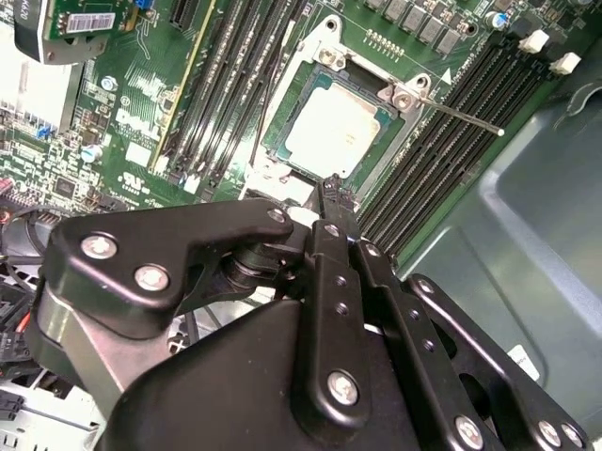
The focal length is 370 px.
1. Give me the range from the camera to the spot at column 71, row 413. Give it in centimeters.
It's 22.7 centimeters away.
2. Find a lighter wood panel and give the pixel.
I can't see the lighter wood panel here.
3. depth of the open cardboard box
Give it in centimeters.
I can't tell, because I don't see any open cardboard box.
4. Find the thin steel locking lever and give the pixel.
column 461, row 116
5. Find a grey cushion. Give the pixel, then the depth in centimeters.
This image doesn't seem to have a grey cushion in it.
